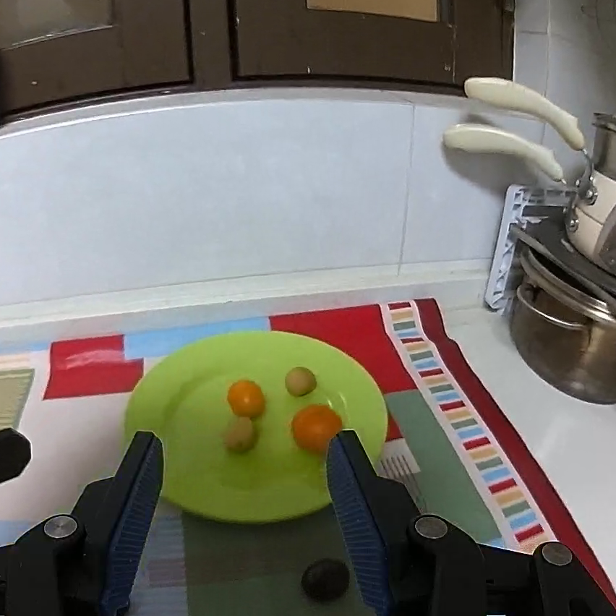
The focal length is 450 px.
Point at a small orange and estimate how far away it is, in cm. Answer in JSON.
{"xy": [316, 424], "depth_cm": 32.6}
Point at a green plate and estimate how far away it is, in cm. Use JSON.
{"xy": [272, 482], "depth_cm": 31.5}
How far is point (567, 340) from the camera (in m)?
0.35
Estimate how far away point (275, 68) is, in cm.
41.1
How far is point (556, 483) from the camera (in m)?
0.29
